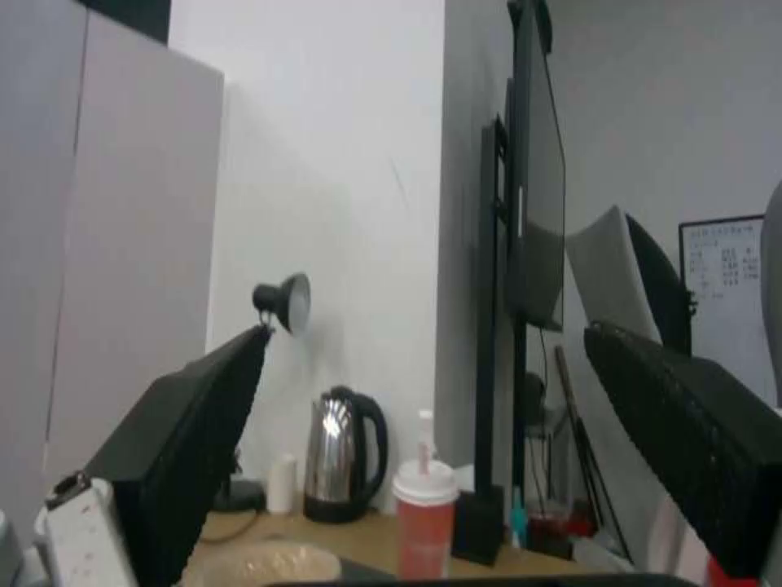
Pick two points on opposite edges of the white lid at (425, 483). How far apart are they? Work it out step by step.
True size ≈ 8.3 cm
Endpoints: (394, 482), (456, 484)
Apparent size = √((456 − 394)² + (484 − 482)²) = 62 px
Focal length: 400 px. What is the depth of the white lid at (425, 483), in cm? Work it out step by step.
Distance = focal length × true size ÷ apparent size = 400 × 8.3 ÷ 62 = 53.5 cm
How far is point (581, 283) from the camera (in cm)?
194.9
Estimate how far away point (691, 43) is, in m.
2.784
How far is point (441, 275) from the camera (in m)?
1.029
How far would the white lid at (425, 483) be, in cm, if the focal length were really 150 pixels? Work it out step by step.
Distance = focal length × true size ÷ apparent size = 150 × 8.3 ÷ 62 = 20.1 cm
